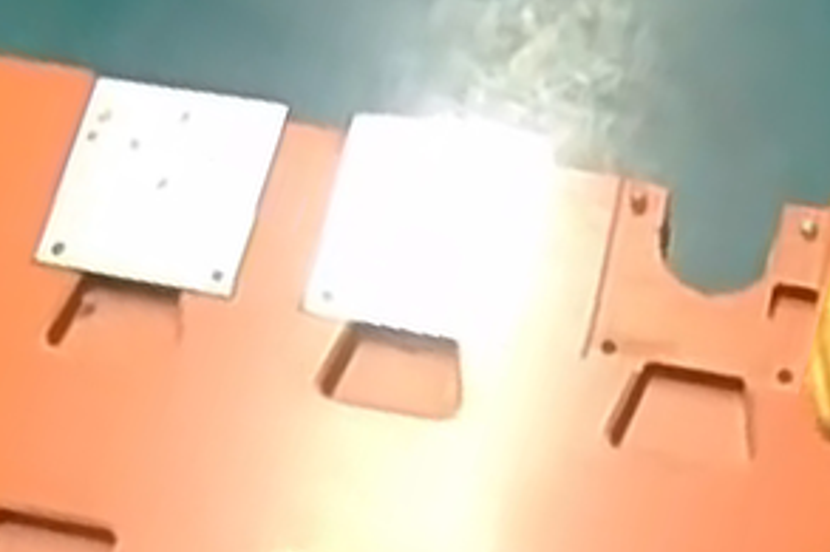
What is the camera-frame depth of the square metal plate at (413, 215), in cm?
40.9
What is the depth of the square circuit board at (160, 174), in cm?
42.1
